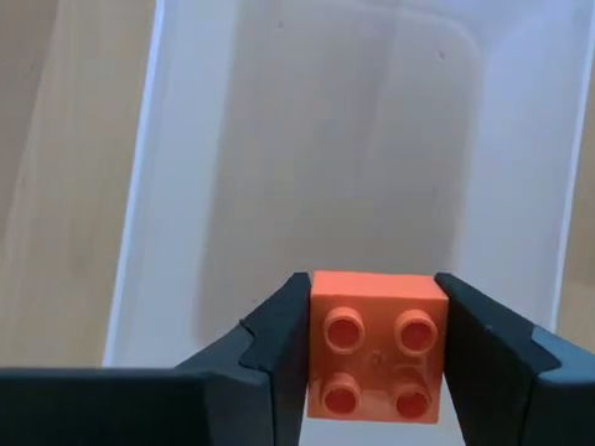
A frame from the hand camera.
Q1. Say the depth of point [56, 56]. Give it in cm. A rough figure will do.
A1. 18 cm from the camera.

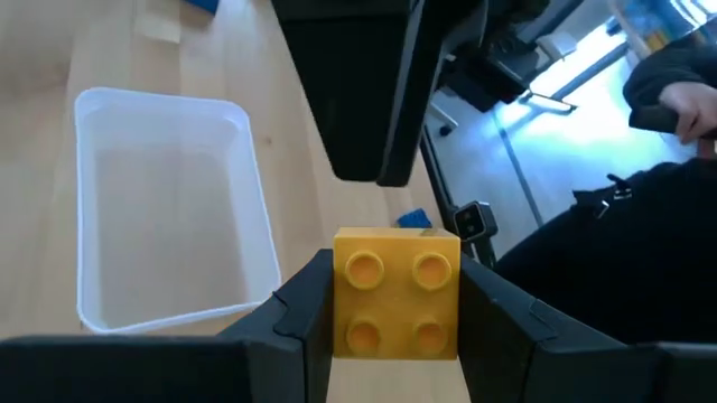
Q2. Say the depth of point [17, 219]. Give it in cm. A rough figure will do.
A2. 27 cm from the camera.

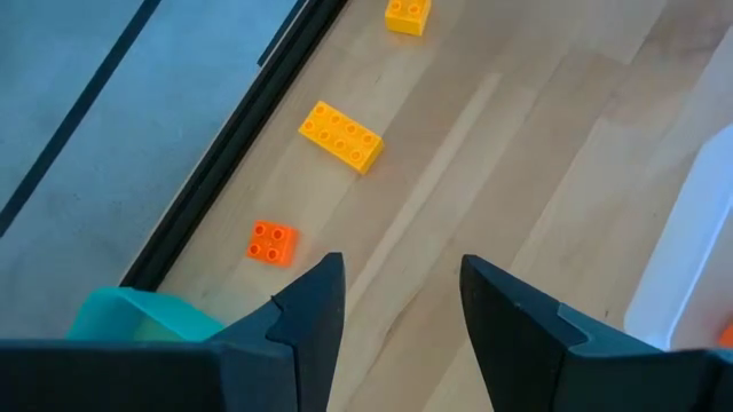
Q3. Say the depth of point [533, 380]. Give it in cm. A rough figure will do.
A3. 7 cm from the camera.

